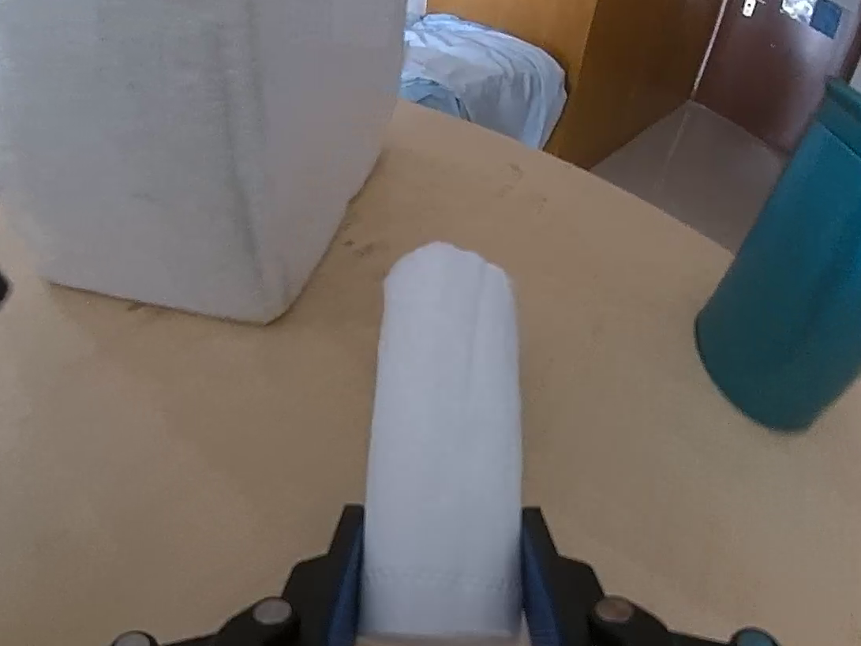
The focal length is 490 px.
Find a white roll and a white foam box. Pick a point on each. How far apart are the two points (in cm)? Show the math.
White roll: at (447, 451), depth ≈ 10.7 cm
White foam box: at (179, 105), depth ≈ 10.9 cm
Offset across the image ≈ 12.6 cm
Depth offset = 10.9 - 10.7 = 0.2 cm
Total distance = √(offset across the image² + depth offset²) = √(12.6² + 0.2²) = 12.6 cm
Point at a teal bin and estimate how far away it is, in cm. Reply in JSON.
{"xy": [836, 298], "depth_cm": 13.6}
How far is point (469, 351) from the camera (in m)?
0.123
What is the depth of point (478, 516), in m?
0.101
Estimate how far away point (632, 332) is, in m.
0.215
